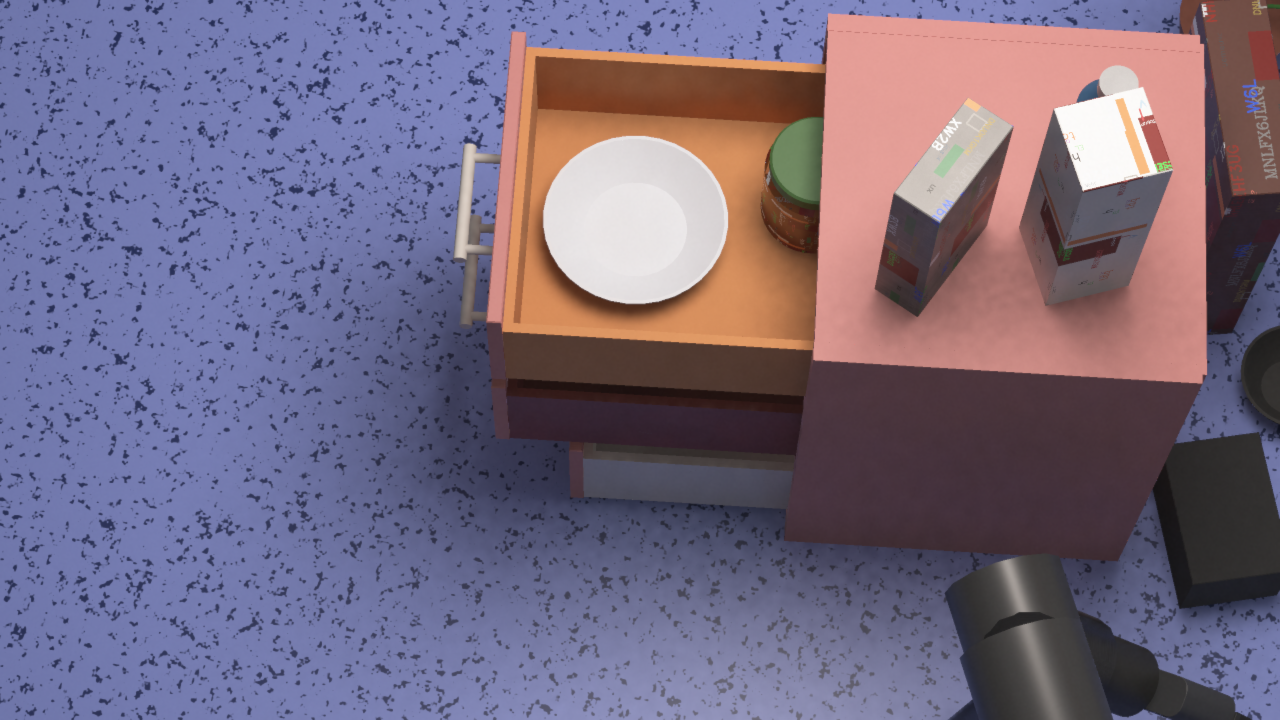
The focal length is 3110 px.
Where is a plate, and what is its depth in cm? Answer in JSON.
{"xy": [635, 219], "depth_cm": 261.0}
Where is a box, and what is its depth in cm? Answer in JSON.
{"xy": [1094, 195], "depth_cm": 225.7}
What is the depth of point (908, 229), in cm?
231.4
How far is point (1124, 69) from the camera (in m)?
2.36
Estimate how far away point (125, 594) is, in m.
2.80
